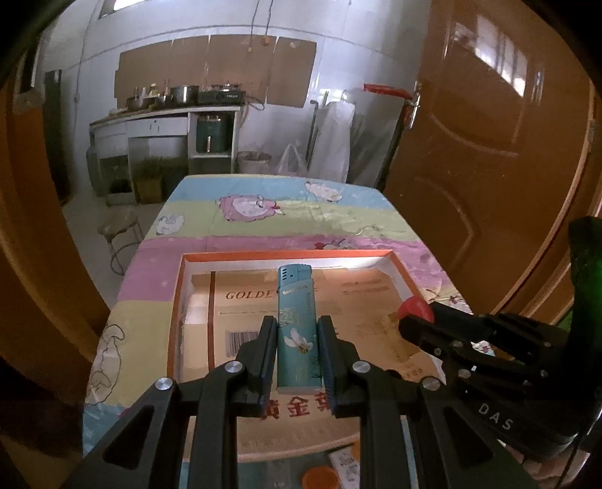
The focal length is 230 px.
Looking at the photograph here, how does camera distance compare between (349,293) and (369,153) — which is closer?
(349,293)

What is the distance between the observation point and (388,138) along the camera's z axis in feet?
3.658

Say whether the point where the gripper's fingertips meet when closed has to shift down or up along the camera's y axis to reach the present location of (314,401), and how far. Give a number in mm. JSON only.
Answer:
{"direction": "down", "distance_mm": 95}

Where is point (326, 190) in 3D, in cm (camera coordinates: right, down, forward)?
(6.9, -17.8, 54.5)

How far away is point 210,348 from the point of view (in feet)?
0.674

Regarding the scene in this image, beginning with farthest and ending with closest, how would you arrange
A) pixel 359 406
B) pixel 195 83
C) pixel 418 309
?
pixel 195 83
pixel 418 309
pixel 359 406

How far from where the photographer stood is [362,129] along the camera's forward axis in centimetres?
145.4

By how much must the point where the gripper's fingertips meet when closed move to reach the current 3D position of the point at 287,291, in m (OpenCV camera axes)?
(-0.006, -0.018, 0.004)

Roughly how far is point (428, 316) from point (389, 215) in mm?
412

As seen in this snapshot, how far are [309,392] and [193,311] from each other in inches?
7.02

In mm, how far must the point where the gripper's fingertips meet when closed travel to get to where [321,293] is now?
160

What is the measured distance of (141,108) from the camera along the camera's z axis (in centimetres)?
106.1

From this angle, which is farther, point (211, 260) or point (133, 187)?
point (133, 187)

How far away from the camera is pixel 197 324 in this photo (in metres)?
0.222

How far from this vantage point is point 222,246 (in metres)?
0.332

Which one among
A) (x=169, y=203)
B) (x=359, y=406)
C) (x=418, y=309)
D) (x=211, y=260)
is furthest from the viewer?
(x=169, y=203)

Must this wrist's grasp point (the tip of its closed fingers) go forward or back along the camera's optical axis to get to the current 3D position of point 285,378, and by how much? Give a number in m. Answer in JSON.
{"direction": "back", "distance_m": 0.029}

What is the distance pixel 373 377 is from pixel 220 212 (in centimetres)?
39.4

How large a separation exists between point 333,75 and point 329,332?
2177 millimetres

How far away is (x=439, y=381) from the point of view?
65 mm

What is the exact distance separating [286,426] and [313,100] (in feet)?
7.038

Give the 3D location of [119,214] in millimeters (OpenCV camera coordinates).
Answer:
(-965, -261, 954)

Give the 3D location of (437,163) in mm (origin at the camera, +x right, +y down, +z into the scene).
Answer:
(523, -376, 697)

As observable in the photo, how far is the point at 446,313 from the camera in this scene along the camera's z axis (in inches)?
5.75

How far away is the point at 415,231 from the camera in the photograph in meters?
0.861

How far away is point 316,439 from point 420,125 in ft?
3.589
